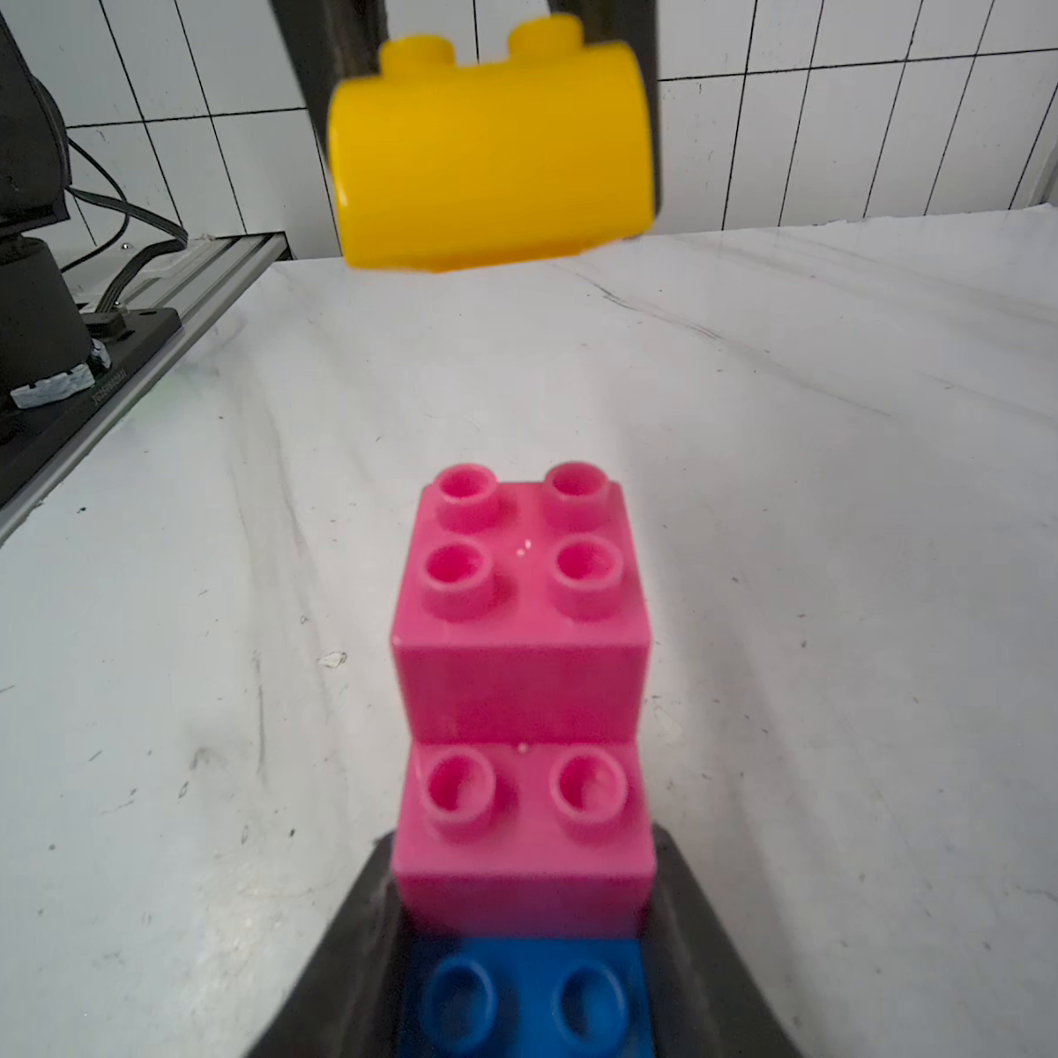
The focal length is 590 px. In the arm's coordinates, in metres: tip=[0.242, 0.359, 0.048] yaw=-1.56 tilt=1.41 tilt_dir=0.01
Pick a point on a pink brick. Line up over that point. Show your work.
Pink brick: at (523, 823)
Spot straight below the gripper: (524, 867)
Gap right in the image ≈ -0.001 m
Gap up in the image ≈ -0.009 m, ignoring height (the point only appears above the landing spot because of the viewpoint)
Image right, in the arm's axes = (cos(yaw), sin(yaw)) = (cos(-1.56), sin(-1.56)) = (0.011, -1.000)
Image up, in the arm's axes = (-sin(yaw), cos(yaw)) = (1.000, 0.011)
Move = gap right * image right + gap up * image up = -0.001 * (0.011, -1.000) + (-0.009) * (1.000, 0.011) = (-0.009, 0.001) m
Target = tip + move = (0.242, 0.359) + (-0.009, 0.001) = (0.233, 0.360) m
Distance to move = sqrt((-0.009)^2 + 0.001^2) = 0.009 m
Lined up already (within 0.02 m)? 0.009 < 0.02, so yes
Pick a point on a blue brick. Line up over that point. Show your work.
Blue brick: at (523, 999)
Spot straight below the gripper: (524, 867)
Gap right in the image ≈ 0.000 m
Gap up in the image ≈ -0.021 m
Image right, in the arm's axes = (cos(yaw), sin(yaw)) = (cos(-1.56), sin(-1.56)) = (0.011, -1.000)
Image up, in the arm's axes = (-sin(yaw), cos(yaw)) = (1.000, 0.011)
Move = gap right * image right + gap up * image up = 0.000 * (0.011, -1.000) + (-0.021) * (1.000, 0.011) = (-0.021, 0.000) m
Target = tip + move = (0.242, 0.359) + (-0.021, 0.000) = (0.221, 0.359) m
Distance to move = sqrt((-0.021)^2 + 0.000^2) = 0.021 m
Lined up already (within 0.02 m)? 0.021 >= 0.02, so no
